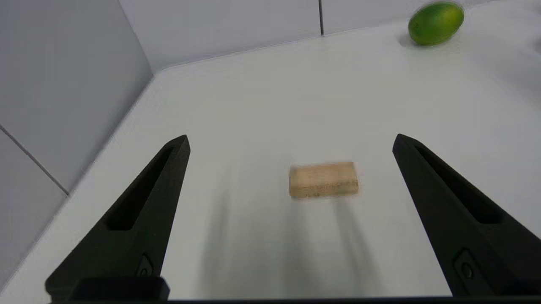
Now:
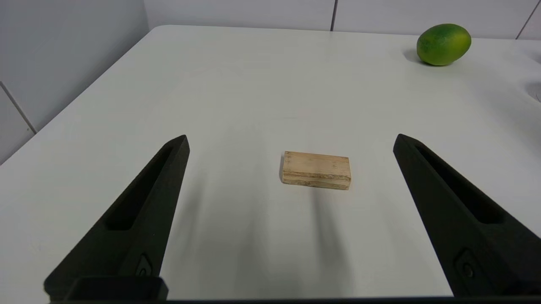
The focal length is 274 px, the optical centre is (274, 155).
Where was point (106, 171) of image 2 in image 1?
hidden
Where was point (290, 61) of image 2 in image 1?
[285, 75]
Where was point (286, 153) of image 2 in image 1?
[292, 168]
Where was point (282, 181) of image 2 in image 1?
[292, 197]
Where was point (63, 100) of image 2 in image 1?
[86, 158]
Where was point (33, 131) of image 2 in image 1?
[66, 192]
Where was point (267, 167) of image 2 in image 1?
[277, 186]
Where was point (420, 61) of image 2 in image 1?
[415, 43]
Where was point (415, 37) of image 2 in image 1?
[405, 22]
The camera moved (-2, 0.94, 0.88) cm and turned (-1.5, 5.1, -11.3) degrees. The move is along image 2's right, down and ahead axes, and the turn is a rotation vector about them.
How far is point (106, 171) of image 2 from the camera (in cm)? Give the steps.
Match in image 1: hidden, so can't triangulate
Estimated depth ≈ 25.3 cm
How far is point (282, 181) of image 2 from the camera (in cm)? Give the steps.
Match in image 1: (292, 197)
Lens distortion: small
Without the rotation = (292, 197) rotated by (1.5, -5.1, 11.3) degrees = (260, 190)
Parallax in x = 260 - 282 = -22 px
Pixels from centre = 260 - 274 = -14 px
Depth = (focal length · move right - pixels from centre · move ahead) / parallax = (274 · (-2) - (-14) · 0.88) / (-22) = (-548 - (-12.32)) / (-22) = -535.68 / (-22) = 24.3 cm
